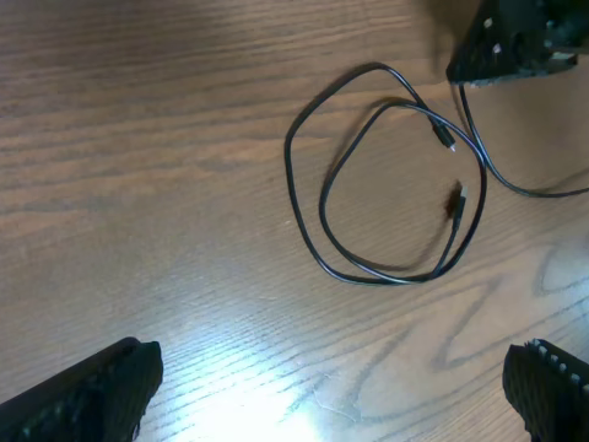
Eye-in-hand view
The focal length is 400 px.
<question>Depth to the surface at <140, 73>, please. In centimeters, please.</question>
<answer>29.4cm</answer>
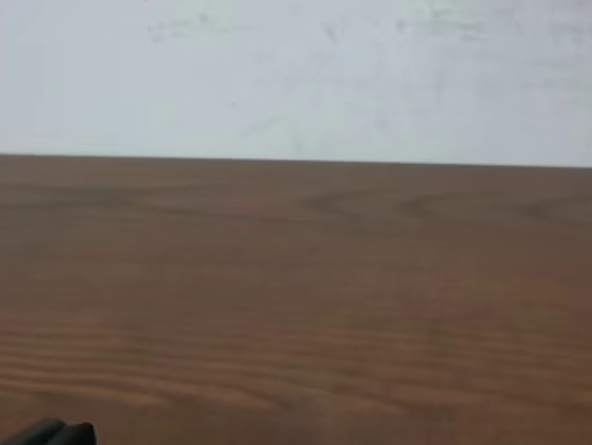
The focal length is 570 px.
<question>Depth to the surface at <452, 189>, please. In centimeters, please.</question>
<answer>55.5cm</answer>
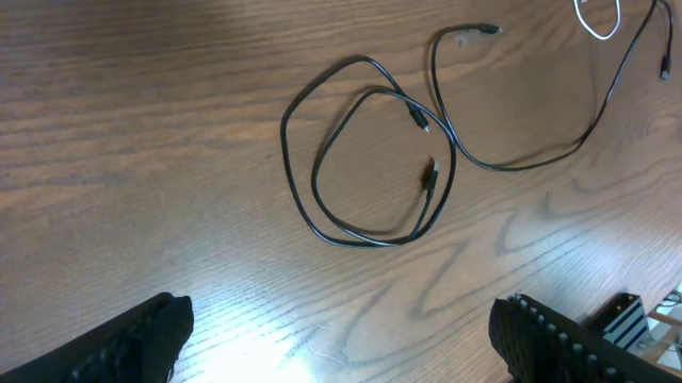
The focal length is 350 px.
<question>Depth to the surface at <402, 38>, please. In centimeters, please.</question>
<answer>37.6cm</answer>
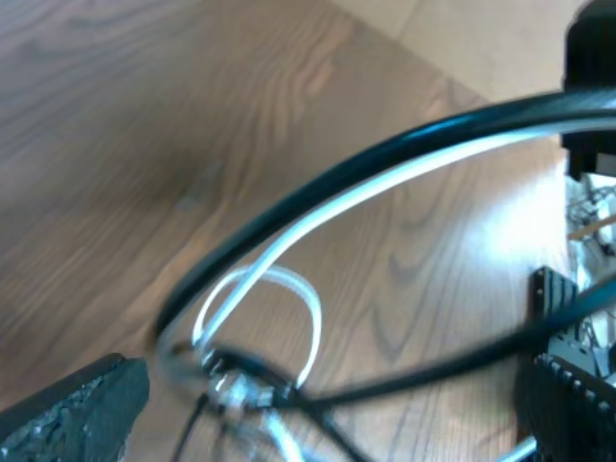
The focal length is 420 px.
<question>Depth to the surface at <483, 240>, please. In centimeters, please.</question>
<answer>56.3cm</answer>
